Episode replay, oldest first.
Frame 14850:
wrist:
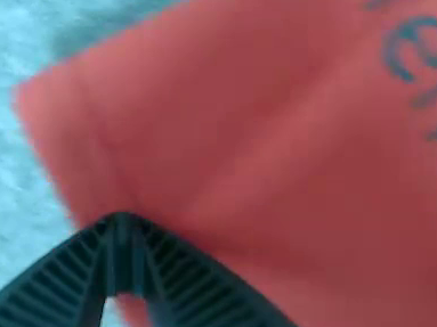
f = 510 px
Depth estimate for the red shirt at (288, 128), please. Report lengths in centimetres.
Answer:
12.9 cm
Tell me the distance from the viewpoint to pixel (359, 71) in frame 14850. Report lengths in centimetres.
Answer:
12.6 cm
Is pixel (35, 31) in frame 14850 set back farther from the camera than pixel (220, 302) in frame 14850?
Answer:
Yes
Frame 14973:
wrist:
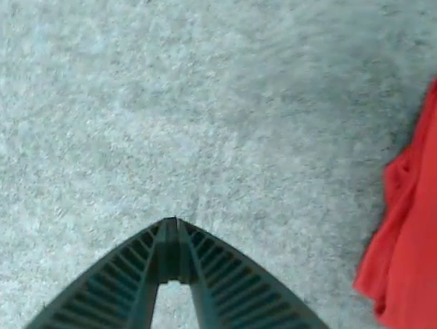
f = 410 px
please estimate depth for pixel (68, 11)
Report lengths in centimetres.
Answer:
26.7 cm
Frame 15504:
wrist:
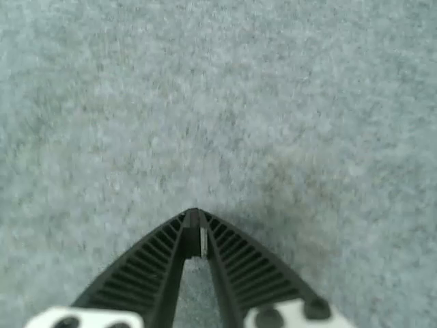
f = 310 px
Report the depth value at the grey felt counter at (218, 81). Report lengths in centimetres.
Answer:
25.1 cm
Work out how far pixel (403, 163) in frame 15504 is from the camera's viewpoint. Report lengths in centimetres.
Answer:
22.9 cm
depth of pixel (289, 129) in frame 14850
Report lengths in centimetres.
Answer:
12.9 cm
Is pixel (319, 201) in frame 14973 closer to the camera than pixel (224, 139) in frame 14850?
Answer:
No
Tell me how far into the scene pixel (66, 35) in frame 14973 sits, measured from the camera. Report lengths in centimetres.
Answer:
26.8 cm
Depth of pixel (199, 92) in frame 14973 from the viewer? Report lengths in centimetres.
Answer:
26.6 cm
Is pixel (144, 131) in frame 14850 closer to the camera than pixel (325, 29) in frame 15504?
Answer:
Yes
